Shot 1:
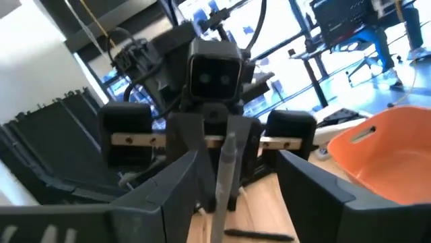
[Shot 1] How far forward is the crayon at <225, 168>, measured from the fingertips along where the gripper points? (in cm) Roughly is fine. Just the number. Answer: 1
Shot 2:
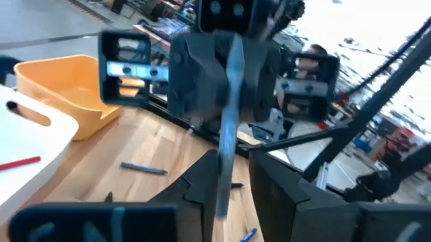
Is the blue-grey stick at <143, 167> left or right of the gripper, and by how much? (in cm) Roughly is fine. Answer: 15 left
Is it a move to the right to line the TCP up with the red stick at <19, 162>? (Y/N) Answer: N.
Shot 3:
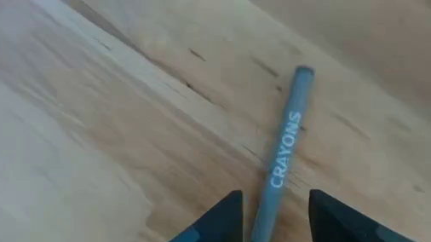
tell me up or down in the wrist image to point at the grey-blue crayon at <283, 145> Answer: up
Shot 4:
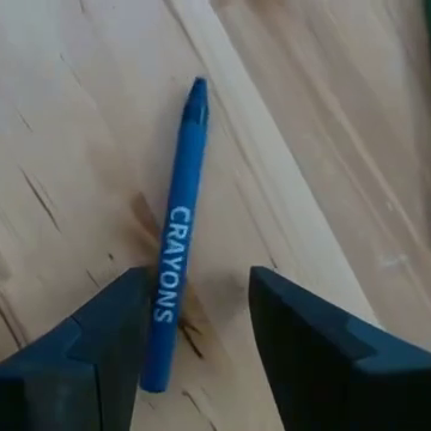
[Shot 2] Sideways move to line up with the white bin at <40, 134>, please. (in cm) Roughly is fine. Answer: 26 left
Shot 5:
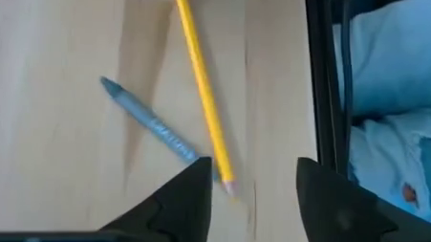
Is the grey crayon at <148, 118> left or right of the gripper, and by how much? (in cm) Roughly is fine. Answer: 6 left
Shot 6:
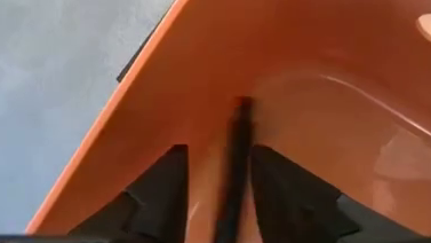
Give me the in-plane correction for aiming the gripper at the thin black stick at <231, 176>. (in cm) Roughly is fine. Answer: 1 right; 2 down
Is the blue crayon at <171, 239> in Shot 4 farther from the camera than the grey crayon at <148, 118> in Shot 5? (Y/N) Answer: N.
